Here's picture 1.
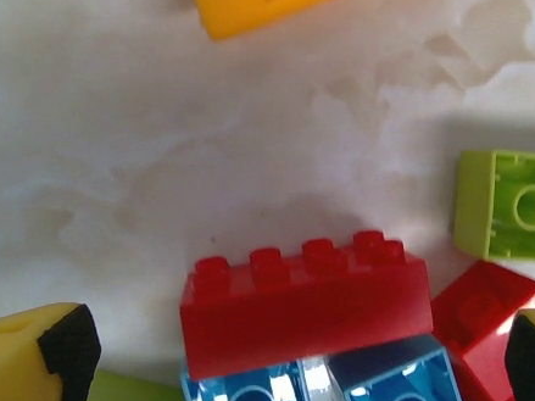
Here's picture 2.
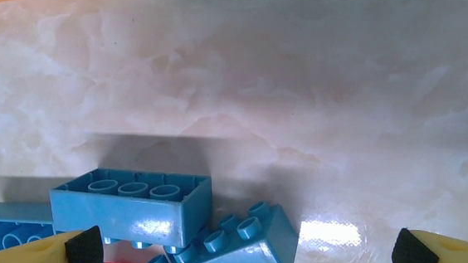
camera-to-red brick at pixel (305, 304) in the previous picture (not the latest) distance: 12.2 centimetres
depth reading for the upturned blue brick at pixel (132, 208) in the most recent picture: 13.1 centimetres
